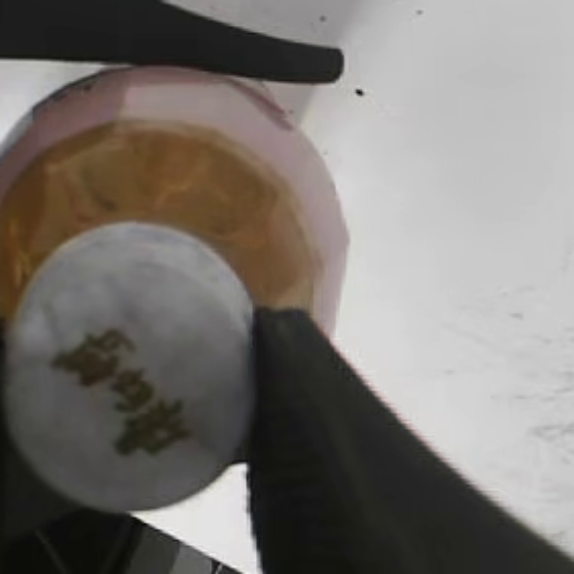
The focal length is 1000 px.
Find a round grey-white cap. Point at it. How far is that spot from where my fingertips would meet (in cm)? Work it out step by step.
Where the fingertips would meet: pixel (131, 389), depth ~ 12.1 cm
Round grey-white cap: pixel (131, 367), depth ~ 10.6 cm
Forward = object depth - fingertip depth = 10.6 - 12.1 = -1.5 cm
Right of the fingertips ~ 0.0 cm
Down from the fingertips ~ -0.6 cm
Straight-line distance = sqrt(forward**2 + right**2 + down**2) = sqrt((-1.5)**2 + 0.0**2 + (-0.6)**2) = 1.6 cm
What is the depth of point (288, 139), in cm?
16.2
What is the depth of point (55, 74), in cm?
31.6
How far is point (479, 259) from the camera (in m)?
0.32
